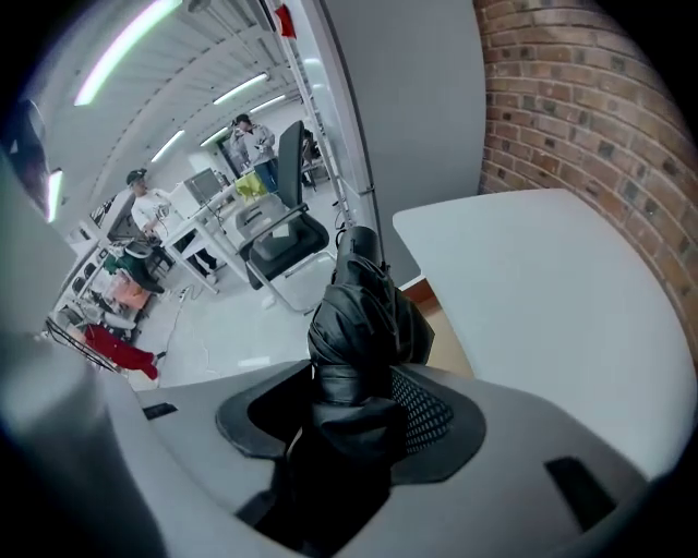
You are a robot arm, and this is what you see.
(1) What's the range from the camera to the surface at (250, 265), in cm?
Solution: 67.2 centimetres
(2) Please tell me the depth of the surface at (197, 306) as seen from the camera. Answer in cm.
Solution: 146.0 centimetres
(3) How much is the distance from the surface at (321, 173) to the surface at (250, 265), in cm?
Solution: 282.1 centimetres
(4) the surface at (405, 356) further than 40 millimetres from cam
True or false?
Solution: True
